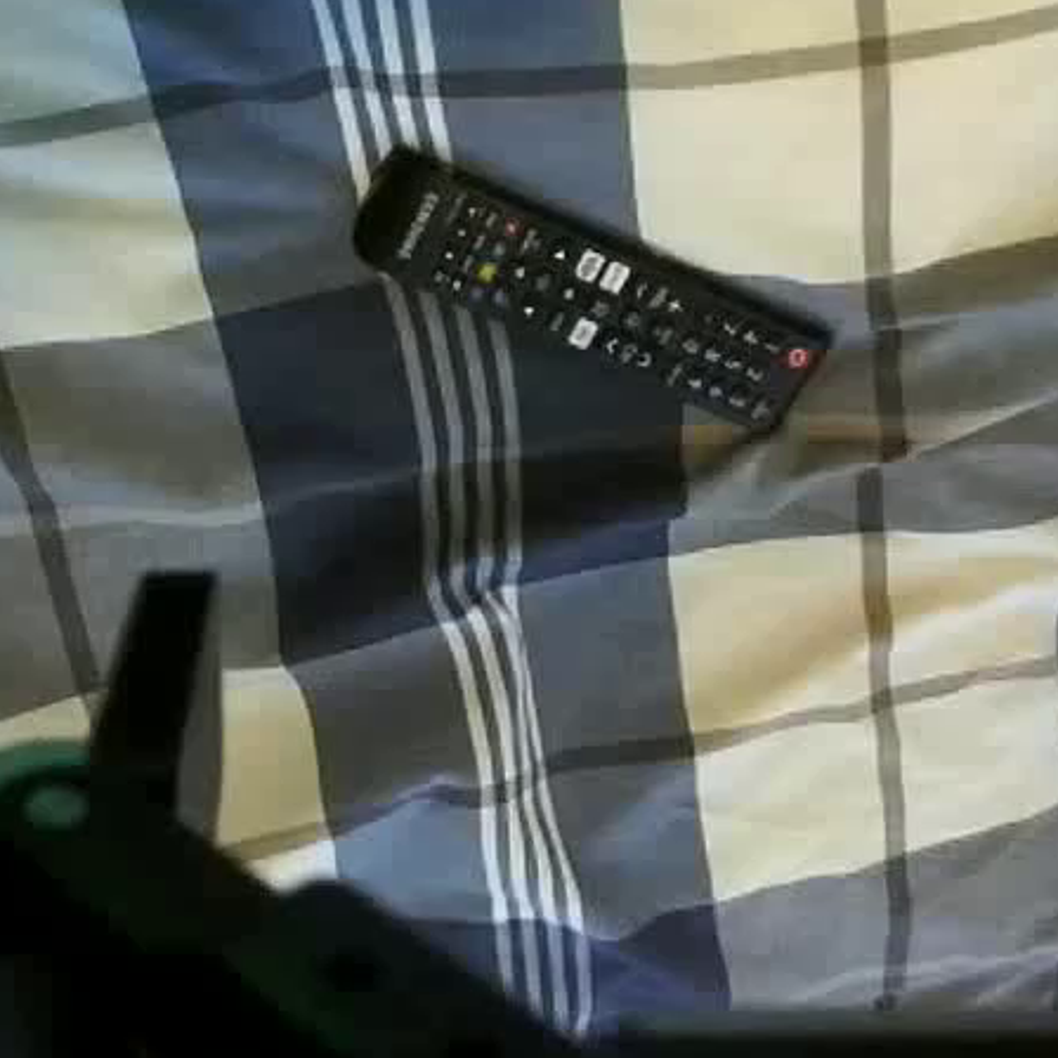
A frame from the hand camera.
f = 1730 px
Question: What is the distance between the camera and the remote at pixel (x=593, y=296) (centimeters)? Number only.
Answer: 60.2

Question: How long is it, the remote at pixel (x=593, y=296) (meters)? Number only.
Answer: 0.169

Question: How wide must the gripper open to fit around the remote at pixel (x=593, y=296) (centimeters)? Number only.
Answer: 4.2

